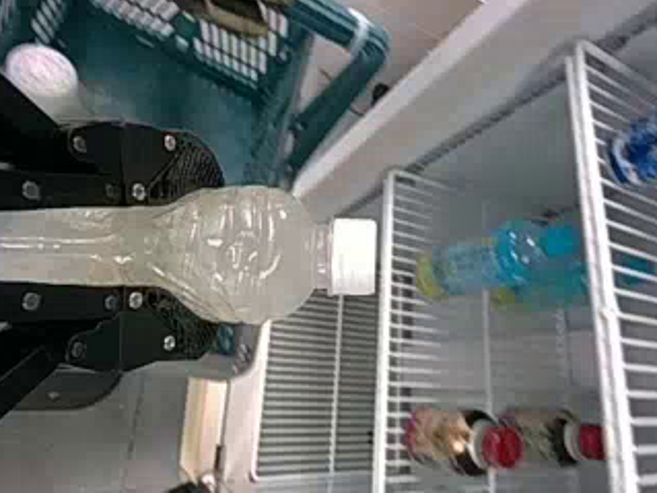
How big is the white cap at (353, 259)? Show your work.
True size ≈ 2.7 cm
Edges: (353, 219), (353, 293)
Apparent size = 293 − 219 = 74 px
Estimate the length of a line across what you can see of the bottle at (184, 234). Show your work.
True size ≈ 3.5 cm
Edges: (184, 196), (184, 304)
Apparent size = 304 − 196 = 108 px
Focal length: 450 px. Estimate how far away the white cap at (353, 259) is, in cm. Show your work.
Distance from the camera = focal length × true size ÷ apparent size = 450 × 2.7 ÷ 74 = 16.4 cm
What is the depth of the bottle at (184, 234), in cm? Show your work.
Distance from the camera = focal length × true size ÷ apparent size = 450 × 3.5 ÷ 108 = 14.6 cm
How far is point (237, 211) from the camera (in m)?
0.148
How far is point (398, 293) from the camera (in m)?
0.598
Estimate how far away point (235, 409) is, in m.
0.880
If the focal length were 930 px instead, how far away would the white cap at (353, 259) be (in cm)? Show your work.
Distance from the camera = focal length × true size ÷ apparent size = 930 × 2.7 ÷ 74 = 33.9 cm
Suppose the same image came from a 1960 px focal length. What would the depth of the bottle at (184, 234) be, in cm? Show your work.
Distance from the camera = focal length × true size ÷ apparent size = 1960 × 3.5 ÷ 108 = 63.5 cm
